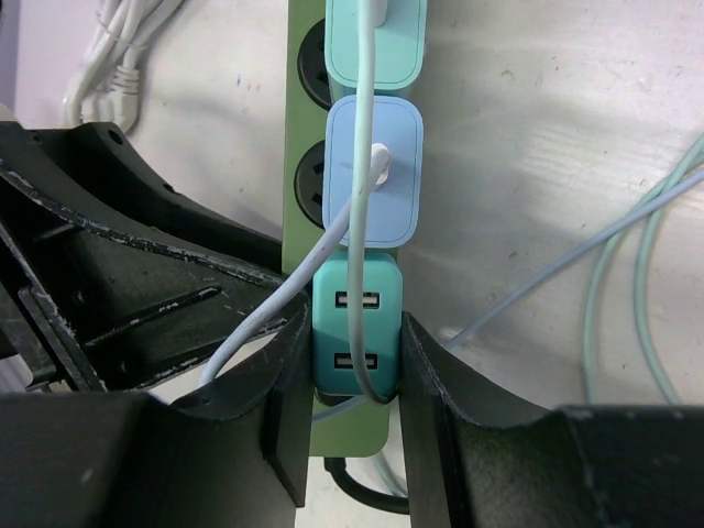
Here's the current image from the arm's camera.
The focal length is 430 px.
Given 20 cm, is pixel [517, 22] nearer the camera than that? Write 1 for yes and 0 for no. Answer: 1
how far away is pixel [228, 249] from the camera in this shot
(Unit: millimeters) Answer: 193 mm or so.
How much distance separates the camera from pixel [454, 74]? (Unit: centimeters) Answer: Around 17.9 cm.
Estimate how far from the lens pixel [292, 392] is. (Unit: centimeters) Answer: About 8.1 cm.
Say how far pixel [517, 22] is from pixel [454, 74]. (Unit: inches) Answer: About 1.1 in apart.
